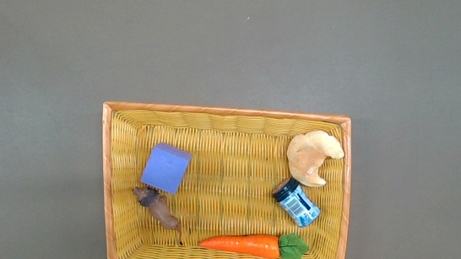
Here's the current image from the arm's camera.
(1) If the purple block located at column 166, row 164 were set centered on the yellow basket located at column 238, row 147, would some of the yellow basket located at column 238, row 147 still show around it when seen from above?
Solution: yes
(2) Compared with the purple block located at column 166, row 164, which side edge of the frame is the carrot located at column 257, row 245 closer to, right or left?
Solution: right
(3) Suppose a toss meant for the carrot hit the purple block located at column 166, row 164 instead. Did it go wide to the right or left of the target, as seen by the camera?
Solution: left
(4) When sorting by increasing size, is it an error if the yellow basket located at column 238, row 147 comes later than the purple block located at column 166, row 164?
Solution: no
